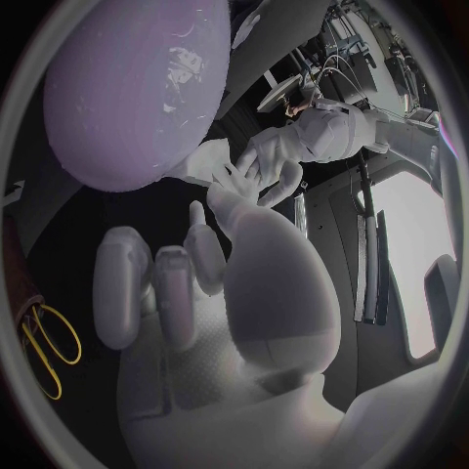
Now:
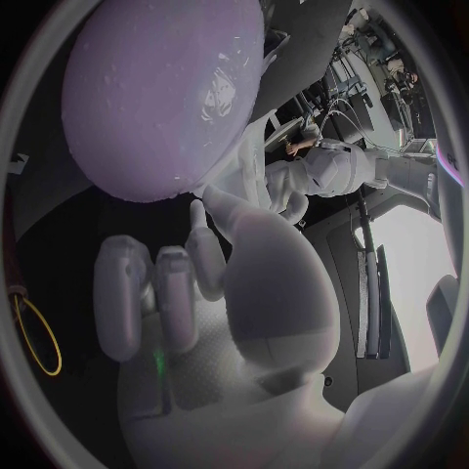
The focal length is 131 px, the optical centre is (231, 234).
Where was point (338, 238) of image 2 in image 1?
[340, 200]
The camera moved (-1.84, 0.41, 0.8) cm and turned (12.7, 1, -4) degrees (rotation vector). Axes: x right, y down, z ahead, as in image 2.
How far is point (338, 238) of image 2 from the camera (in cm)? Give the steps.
In image 1: (340, 200)
Lens distortion: too large to triangulate
Depth by eye ≈ 228.2 cm
